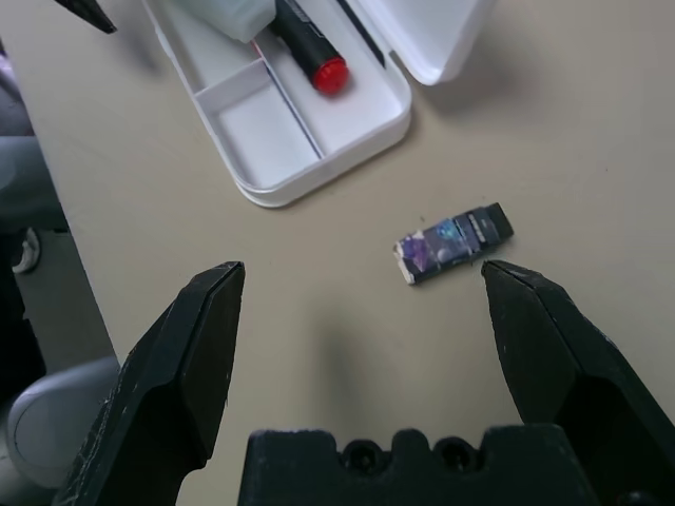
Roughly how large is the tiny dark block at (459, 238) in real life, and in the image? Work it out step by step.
Real size ≈ 4.5 cm
Edge pixels: (399, 265), (505, 218)
Apparent size = √((505 - 399)² + (265 - 218)²) = 116 px
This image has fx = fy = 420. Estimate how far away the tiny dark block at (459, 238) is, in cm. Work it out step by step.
Distance = focal length · real size / apparent size = 420 · 4.5 / 116 = 16.3 cm
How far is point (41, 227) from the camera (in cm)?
39.3
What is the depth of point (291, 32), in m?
0.19
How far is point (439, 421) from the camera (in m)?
0.15
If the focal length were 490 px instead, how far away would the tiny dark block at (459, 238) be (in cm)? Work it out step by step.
Distance = focal length · real size / apparent size = 490 · 4.5 / 116 = 19.0 cm
